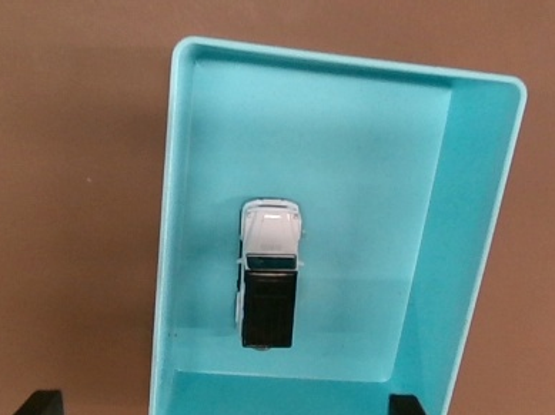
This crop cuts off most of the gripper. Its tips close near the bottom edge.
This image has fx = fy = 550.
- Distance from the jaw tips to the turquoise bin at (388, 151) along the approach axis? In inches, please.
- 12.9 inches.
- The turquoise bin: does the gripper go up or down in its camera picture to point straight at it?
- Up.
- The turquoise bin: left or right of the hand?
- Right.
